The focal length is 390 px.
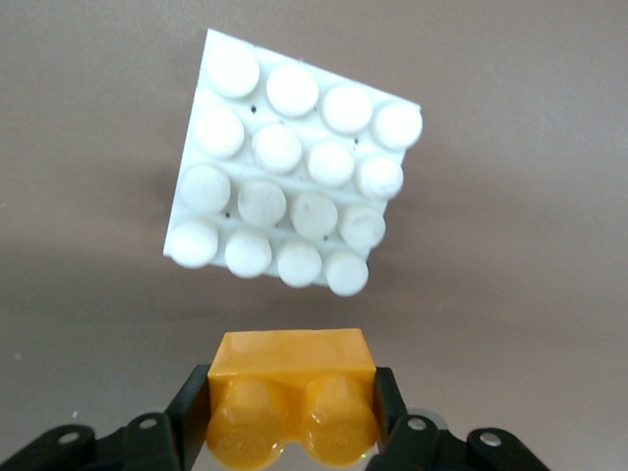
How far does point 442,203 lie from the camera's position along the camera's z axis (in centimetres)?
26.2

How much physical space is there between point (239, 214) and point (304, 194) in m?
0.039

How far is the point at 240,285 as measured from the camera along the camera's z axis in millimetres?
254

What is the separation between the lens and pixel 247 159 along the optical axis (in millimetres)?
214

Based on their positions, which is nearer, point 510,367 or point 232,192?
point 232,192

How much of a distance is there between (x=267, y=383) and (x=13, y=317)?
0.190 meters

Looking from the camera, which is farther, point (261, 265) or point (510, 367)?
point (510, 367)

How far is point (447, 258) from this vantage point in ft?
0.914

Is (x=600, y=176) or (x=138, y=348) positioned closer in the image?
(x=138, y=348)

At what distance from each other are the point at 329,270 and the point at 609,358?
30.5cm

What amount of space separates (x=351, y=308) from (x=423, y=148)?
12.1cm

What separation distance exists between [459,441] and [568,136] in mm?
241

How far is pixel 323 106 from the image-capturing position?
8.14 inches

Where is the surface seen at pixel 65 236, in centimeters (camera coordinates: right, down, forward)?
(-14.3, 0.1, 22.2)

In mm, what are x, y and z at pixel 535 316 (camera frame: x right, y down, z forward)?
(184, 67, 315)

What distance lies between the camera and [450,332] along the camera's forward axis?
0.303 m

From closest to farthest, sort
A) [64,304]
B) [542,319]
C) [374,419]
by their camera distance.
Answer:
1. [374,419]
2. [64,304]
3. [542,319]

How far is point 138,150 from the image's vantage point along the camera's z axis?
21.4 centimetres

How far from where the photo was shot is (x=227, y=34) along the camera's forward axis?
20.3 centimetres

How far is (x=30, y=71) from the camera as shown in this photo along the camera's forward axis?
0.192 m

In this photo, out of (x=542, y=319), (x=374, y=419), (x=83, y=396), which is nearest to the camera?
(x=374, y=419)

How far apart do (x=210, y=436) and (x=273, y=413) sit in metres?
0.023

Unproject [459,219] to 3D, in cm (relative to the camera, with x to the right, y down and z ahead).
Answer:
(10.2, -1.1, 26.9)
